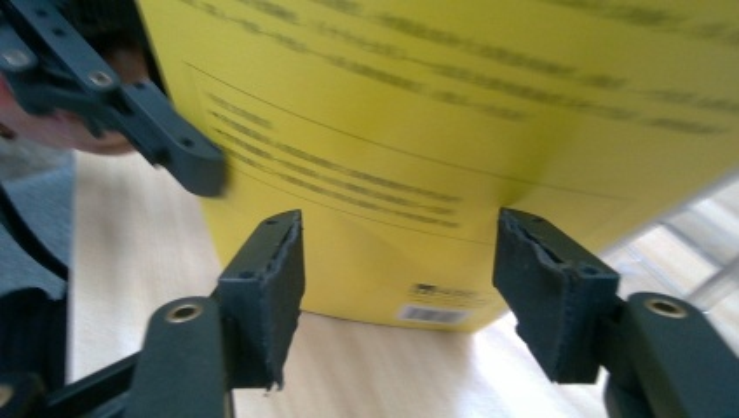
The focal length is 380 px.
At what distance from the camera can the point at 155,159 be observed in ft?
0.410

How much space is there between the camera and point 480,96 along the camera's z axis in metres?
0.093

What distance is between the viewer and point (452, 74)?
90 mm

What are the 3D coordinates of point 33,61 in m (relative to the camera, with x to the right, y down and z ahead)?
(-0.108, -0.048, 0.122)

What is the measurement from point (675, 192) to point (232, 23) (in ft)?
0.436

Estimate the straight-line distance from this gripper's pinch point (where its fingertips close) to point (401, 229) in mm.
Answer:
27

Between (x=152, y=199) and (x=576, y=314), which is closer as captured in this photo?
(x=576, y=314)

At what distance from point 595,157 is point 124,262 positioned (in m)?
0.260

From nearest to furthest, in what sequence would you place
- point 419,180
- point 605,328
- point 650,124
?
point 605,328 < point 650,124 < point 419,180

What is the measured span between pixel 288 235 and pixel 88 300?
0.202 meters

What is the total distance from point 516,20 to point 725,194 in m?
0.403

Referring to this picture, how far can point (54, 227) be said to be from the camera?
107.9 centimetres

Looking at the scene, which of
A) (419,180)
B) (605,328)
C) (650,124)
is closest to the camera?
(605,328)

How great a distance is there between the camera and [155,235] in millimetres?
256

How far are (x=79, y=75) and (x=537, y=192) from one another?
14.5 cm

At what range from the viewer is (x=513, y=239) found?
3.52 inches

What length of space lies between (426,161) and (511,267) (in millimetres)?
39

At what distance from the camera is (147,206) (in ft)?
0.905

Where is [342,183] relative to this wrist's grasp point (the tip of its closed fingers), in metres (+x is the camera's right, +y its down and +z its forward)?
(-0.017, -0.015, 0.012)

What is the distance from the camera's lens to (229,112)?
113 millimetres

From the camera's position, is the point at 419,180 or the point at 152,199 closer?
the point at 419,180

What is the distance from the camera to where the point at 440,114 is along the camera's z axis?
0.098 metres

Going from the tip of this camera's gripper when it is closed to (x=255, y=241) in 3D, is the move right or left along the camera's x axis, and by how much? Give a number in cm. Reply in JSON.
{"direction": "left", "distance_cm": 3.3}

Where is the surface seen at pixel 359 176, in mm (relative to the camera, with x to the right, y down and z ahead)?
(-3, -10, 120)

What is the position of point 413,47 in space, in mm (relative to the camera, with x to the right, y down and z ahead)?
(10, -37, 86)

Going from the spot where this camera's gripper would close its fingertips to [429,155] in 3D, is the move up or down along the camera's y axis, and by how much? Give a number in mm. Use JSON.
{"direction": "up", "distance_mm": 22}

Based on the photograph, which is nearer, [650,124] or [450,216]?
[650,124]
